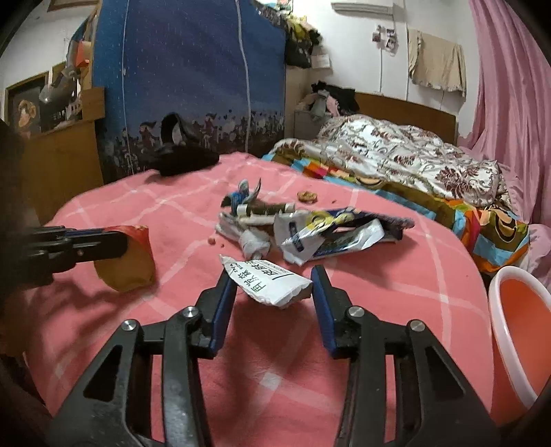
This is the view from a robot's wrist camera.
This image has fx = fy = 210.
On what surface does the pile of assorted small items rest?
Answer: On the pink-covered surface.
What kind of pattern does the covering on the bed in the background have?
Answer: It has a dense, multicoloured pattern of small motifs on a pale background.
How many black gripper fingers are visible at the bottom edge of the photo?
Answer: Two fingers.
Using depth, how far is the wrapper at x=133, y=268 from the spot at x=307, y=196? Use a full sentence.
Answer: distance from the wrapper at x=133, y=268 to the spot at x=307, y=196 is roughly 0.230m
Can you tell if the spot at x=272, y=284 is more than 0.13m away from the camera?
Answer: no
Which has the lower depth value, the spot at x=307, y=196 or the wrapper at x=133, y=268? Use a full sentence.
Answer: In the comparison between the spot at x=307, y=196 and the wrapper at x=133, y=268, the closer to the camera is the wrapper.
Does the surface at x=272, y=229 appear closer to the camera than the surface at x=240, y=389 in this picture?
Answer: no
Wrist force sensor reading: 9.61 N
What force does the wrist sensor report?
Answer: 9.61 N.
